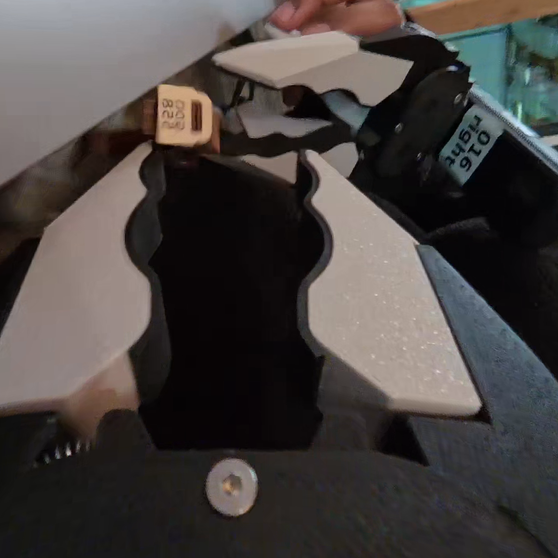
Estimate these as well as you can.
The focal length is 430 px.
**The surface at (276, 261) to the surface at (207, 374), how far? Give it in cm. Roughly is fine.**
About 4 centimetres.

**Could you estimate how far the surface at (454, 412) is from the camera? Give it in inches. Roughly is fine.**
About 3 inches.

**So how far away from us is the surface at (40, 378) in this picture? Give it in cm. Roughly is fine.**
About 7 centimetres.

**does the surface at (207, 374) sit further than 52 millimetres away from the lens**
Yep.

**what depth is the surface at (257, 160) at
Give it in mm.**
About 192 millimetres.

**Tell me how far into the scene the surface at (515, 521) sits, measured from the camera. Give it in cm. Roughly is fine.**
About 6 centimetres.

